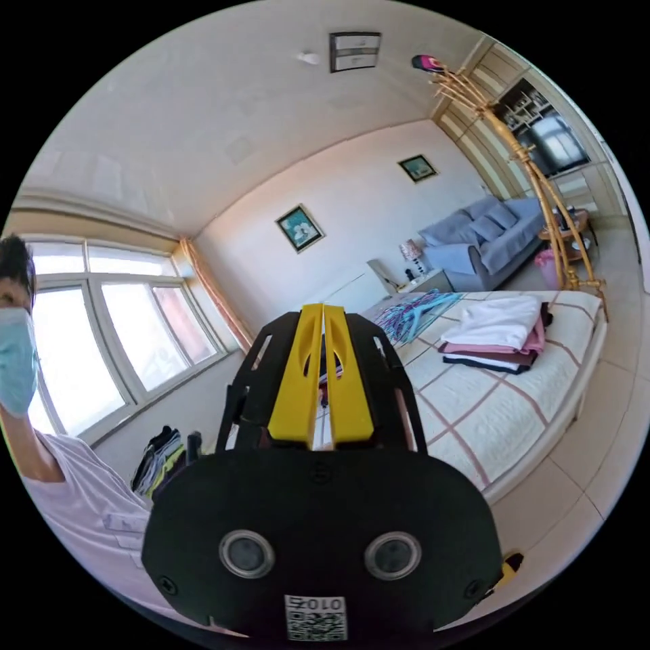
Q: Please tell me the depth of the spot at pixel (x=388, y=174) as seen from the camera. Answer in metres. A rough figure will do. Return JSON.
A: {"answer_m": 1.8}
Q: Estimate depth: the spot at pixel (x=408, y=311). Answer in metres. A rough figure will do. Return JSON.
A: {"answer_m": 0.9}
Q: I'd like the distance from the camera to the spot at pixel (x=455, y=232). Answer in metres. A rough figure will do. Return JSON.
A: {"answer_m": 1.7}
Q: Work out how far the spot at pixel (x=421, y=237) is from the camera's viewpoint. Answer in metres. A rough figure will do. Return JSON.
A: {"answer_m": 1.9}
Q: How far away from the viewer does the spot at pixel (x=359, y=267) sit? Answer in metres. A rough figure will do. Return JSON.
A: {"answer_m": 2.0}
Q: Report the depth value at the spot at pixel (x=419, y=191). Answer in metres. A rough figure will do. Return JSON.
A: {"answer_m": 1.8}
